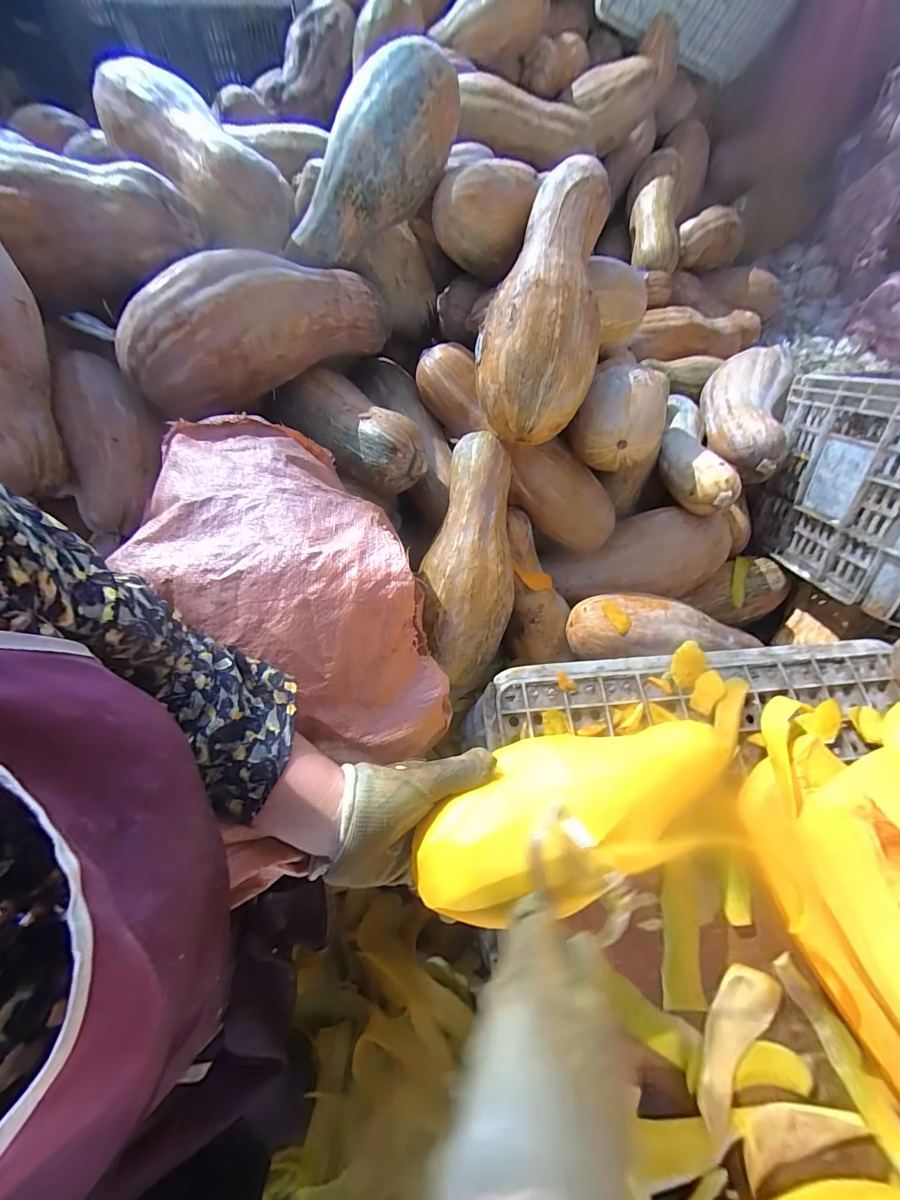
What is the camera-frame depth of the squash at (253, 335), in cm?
53.5
